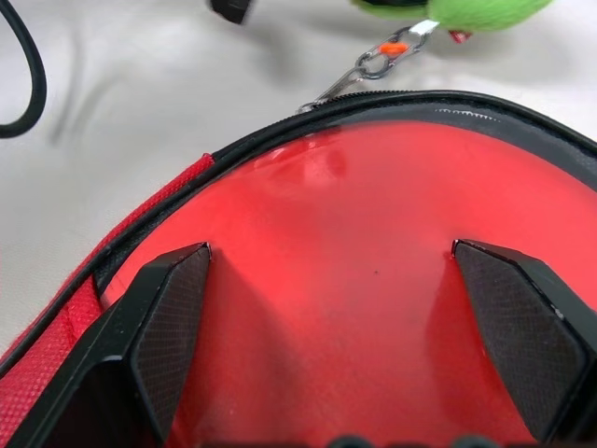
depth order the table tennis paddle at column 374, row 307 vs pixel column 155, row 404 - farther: The table tennis paddle at column 374, row 307.
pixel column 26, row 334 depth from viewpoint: 9.8 cm.
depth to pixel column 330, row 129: 12.1 cm.
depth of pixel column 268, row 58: 16.5 cm.
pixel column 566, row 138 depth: 12.9 cm.
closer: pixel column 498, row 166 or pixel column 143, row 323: Pixel column 143, row 323.
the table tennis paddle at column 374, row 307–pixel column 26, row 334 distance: 9.3 cm.
